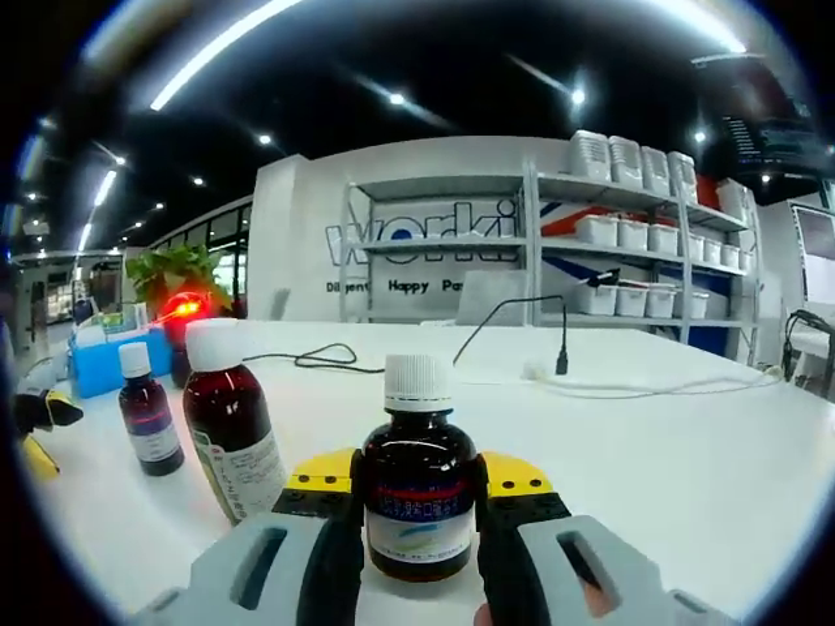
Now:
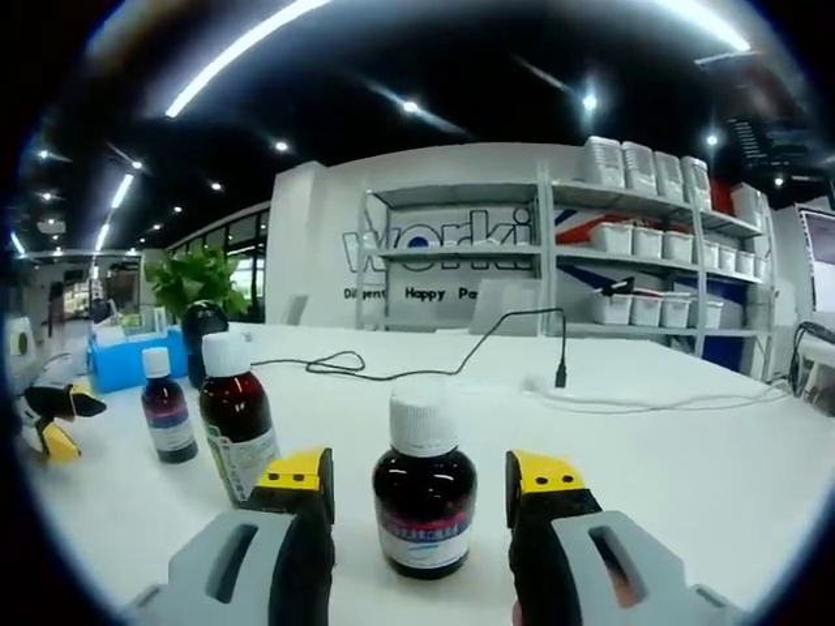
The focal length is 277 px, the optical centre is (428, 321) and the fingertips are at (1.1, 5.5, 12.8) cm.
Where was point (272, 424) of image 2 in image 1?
[270, 428]
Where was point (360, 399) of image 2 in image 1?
[354, 393]
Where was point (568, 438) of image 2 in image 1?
[568, 425]
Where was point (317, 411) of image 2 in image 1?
[311, 408]
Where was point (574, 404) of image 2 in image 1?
[576, 390]
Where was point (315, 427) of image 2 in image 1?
[310, 425]
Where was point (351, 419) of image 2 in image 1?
[346, 414]
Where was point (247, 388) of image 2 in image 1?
[240, 385]
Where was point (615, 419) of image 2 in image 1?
[614, 404]
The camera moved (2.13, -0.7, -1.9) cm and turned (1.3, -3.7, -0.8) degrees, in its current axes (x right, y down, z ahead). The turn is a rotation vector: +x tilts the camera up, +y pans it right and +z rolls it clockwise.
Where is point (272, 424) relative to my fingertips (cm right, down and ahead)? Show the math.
Same point in image 1: (270, 428)
Lens distortion: too large to triangulate
Depth by eye ≈ 14.3 cm
Right of the camera ≈ -9.7 cm
Down from the camera ≈ 6.4 cm
Offset = (right, down, depth) − fingertips = (-9.7, 6.4, 14.3) − (1.1, 5.5, 12.8) = (-10.8, 0.9, 1.5) cm
Between the fingers? no
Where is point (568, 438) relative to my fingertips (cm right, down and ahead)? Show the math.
Same point in image 1: (568, 425)
Lens distortion: too large to triangulate
Depth by eye ≈ 23.4 cm
Right of the camera ≈ 14.0 cm
Down from the camera ≈ 11.8 cm
Offset = (right, down, depth) − fingertips = (14.0, 11.8, 23.4) − (1.1, 5.5, 12.8) = (12.9, 6.3, 10.6) cm
Between the fingers? no
